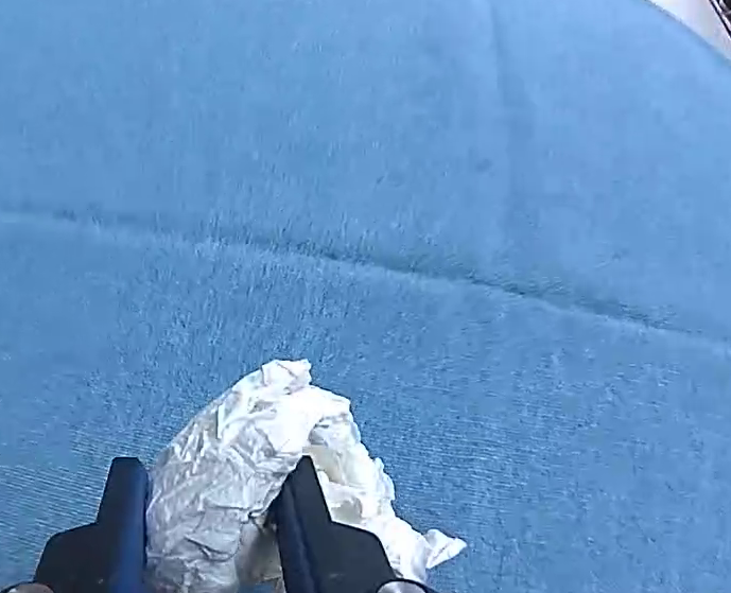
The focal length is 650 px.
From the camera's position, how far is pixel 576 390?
247mm

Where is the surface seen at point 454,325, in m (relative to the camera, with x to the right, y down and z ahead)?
(0.036, 0.011, 0.258)

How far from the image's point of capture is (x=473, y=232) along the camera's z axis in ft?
0.950

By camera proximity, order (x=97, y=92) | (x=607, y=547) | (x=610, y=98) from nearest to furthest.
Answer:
(x=607, y=547)
(x=97, y=92)
(x=610, y=98)

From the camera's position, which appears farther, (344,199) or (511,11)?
(511,11)

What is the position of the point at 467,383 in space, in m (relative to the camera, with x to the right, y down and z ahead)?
(0.039, 0.032, 0.244)

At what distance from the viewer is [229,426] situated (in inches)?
4.48

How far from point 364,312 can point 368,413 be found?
0.043 m

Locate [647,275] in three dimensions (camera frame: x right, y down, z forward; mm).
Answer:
(135, -10, 288)

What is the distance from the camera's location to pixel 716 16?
6.181 feet

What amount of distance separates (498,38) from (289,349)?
10.52 inches

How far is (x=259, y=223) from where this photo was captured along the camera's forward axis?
0.278 metres

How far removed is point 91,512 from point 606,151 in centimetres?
30.7

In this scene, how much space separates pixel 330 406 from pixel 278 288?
138mm

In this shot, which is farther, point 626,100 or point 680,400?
point 626,100

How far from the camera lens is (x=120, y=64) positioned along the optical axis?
344 mm

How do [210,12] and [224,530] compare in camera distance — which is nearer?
[224,530]

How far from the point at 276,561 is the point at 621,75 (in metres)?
0.385

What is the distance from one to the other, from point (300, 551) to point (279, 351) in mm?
153

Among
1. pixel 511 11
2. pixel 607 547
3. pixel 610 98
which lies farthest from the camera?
pixel 511 11

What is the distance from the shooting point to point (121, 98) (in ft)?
1.060

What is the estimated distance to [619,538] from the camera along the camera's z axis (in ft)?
0.699

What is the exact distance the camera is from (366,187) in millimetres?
299
